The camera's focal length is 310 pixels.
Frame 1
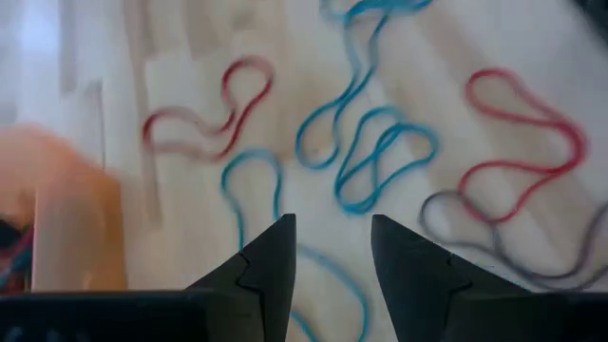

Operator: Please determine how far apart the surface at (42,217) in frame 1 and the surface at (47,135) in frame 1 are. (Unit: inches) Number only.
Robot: 2.2
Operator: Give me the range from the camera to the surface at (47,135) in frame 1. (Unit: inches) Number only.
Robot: 7.3
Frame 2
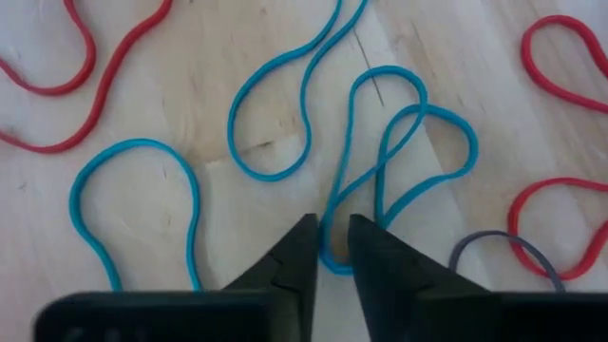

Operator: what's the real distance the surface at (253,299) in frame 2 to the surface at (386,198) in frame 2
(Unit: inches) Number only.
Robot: 3.3
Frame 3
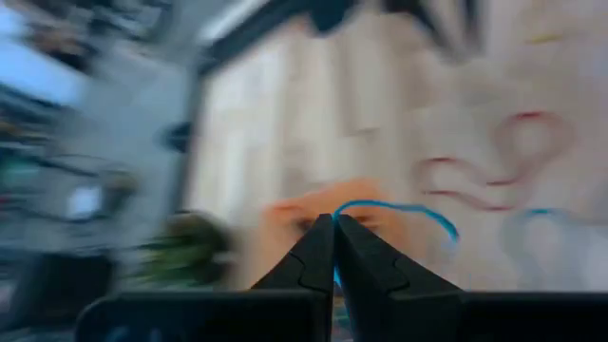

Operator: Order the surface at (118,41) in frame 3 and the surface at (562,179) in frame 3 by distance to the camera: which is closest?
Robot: surface at (562,179) in frame 3
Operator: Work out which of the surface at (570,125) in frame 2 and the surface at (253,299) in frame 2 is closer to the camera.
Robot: surface at (253,299) in frame 2
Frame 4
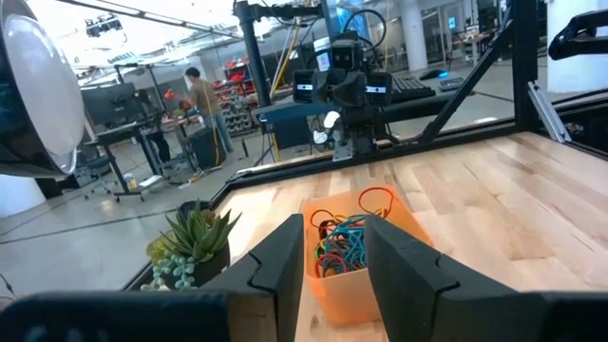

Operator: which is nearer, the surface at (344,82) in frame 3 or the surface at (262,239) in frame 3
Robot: surface at (262,239) in frame 3
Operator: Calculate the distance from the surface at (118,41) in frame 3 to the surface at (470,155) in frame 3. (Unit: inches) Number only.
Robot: 167.9
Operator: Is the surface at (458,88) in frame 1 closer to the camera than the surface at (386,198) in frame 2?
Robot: No.
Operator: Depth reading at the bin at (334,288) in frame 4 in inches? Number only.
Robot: 9.6
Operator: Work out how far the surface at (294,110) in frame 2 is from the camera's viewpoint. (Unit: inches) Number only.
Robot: 4.5
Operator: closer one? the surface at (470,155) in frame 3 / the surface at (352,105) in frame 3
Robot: surface at (470,155) in frame 3
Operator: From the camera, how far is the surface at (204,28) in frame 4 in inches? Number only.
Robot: 133.7
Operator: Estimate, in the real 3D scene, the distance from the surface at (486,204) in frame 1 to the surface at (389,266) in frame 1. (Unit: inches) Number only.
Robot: 4.8
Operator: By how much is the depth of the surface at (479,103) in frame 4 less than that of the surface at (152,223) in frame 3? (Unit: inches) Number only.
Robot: 58.7
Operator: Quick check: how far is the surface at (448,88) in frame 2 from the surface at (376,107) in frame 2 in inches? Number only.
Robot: 1.2
